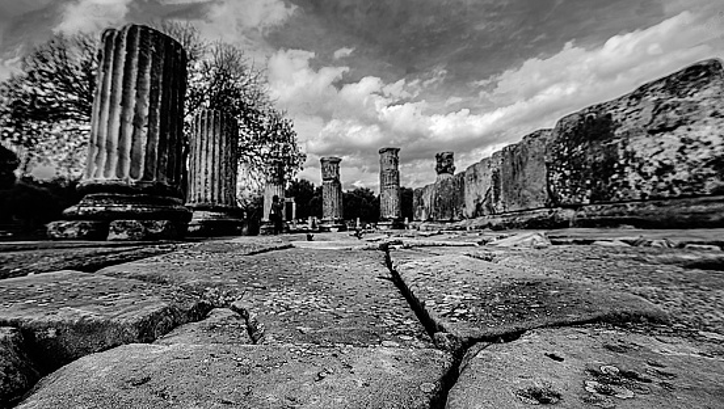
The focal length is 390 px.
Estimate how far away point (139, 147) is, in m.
3.58
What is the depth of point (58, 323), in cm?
123.4
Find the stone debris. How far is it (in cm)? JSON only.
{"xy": [523, 241], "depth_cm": 259.8}
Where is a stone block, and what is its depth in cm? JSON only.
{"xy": [146, 230], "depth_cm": 331.3}
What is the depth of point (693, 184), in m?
2.18
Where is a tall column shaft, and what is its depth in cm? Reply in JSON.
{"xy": [133, 143], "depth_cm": 357.1}
